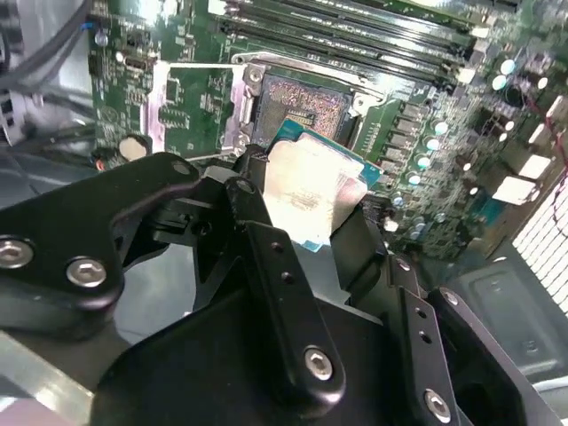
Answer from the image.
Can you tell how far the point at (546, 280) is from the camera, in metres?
0.21 m

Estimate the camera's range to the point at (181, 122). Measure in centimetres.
25 cm

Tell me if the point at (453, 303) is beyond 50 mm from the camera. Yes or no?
Yes

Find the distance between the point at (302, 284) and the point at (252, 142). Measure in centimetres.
18 cm

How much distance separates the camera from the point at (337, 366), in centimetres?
6 cm

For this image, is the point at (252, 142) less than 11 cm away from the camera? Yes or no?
No

